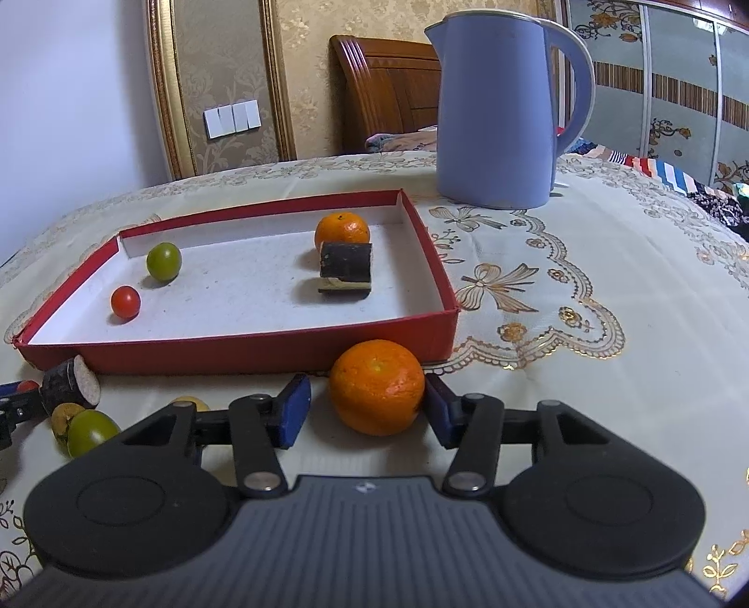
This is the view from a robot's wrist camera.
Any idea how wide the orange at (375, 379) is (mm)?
roughly 36 mm
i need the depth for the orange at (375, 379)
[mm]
roughly 124 mm
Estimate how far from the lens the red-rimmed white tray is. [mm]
roughly 237 mm
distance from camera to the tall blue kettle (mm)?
roughly 330 mm
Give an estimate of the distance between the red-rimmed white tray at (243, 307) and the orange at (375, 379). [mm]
roughly 147 mm
